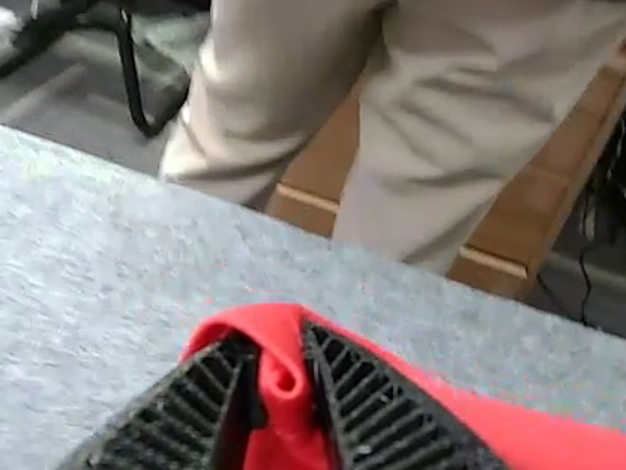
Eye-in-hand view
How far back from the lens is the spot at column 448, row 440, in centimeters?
9.4 centimeters
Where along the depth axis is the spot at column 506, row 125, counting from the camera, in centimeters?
53.4 centimeters
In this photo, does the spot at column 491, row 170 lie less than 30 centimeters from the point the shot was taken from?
no
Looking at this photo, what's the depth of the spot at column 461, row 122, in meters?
0.535 meters
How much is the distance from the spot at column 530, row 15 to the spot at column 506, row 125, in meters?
0.102 meters
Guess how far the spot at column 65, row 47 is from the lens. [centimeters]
175.0 centimeters
